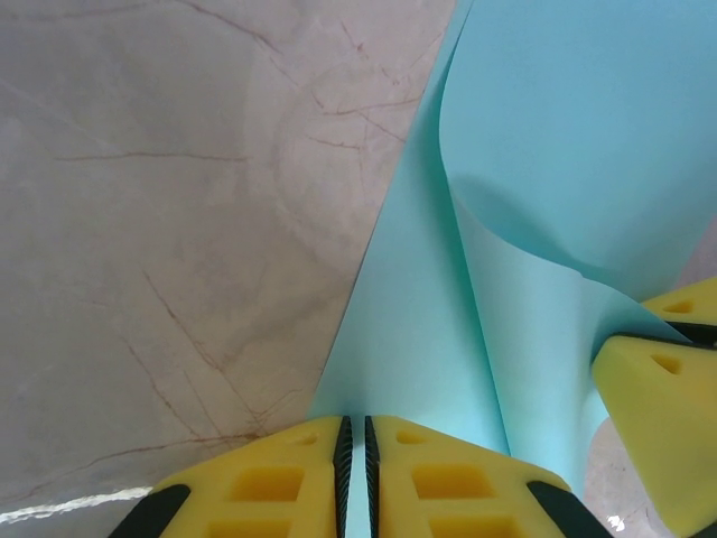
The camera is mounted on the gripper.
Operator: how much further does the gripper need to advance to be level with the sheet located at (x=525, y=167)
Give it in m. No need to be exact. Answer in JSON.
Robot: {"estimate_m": 0.02}
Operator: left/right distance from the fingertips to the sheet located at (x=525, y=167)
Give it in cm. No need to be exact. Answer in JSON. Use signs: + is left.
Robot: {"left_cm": -3}
